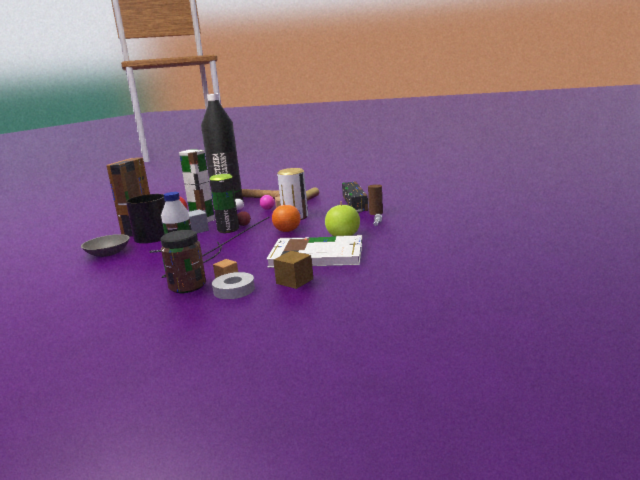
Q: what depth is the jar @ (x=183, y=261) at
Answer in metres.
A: 0.86
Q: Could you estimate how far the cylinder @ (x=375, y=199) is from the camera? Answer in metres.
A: 1.23
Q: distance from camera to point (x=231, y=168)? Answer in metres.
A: 1.41
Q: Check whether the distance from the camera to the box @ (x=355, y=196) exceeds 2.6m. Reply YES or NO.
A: NO.
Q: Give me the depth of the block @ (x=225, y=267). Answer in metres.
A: 0.90
